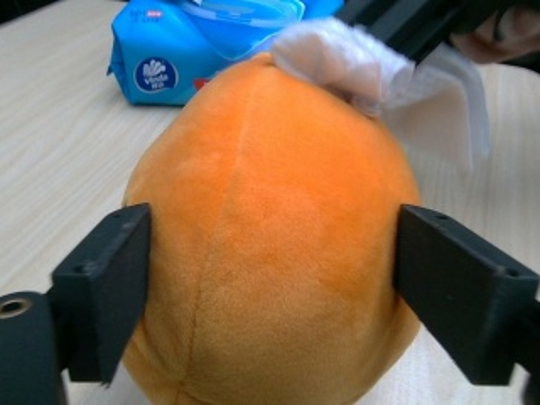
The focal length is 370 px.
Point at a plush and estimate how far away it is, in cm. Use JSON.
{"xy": [272, 220], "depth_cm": 8.0}
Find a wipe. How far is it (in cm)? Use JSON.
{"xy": [355, 58], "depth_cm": 10.8}
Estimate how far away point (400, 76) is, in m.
0.107
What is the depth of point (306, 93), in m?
0.095
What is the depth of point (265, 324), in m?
0.077
